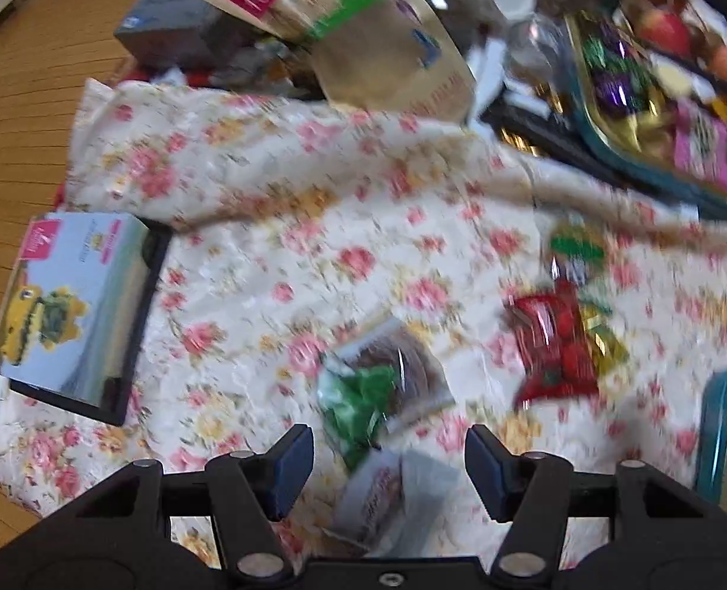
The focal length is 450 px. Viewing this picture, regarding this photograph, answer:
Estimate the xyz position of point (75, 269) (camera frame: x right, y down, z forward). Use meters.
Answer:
(-0.209, -0.023, 0.273)

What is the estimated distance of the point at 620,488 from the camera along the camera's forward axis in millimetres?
74

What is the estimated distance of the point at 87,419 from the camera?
273mm

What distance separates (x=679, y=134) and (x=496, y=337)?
263 mm

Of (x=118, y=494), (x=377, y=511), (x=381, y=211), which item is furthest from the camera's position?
(x=381, y=211)

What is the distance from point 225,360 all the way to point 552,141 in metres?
0.307

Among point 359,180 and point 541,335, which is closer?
point 541,335

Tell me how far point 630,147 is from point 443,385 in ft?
0.784

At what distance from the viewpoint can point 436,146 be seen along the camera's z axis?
0.302m

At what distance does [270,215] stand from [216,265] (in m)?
0.053

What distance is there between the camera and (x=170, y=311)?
301 millimetres

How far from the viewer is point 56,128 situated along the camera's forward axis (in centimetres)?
78.3

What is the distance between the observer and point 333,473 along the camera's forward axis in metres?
0.263

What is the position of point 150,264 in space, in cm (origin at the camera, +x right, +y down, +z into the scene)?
(-16.0, -2.5, 30.8)

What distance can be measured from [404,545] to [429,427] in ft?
0.258

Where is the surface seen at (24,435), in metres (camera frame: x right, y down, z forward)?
(-0.272, 0.103, 0.263)

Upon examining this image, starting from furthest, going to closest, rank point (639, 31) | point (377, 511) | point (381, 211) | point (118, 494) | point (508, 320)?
1. point (639, 31)
2. point (381, 211)
3. point (508, 320)
4. point (377, 511)
5. point (118, 494)

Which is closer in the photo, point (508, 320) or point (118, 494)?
point (118, 494)

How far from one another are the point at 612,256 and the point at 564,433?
154mm

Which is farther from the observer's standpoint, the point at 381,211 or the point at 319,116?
the point at 381,211

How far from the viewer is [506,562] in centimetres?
5.6

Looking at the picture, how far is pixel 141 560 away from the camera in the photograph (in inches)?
2.11

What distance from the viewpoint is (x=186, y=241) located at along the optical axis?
1.056 ft
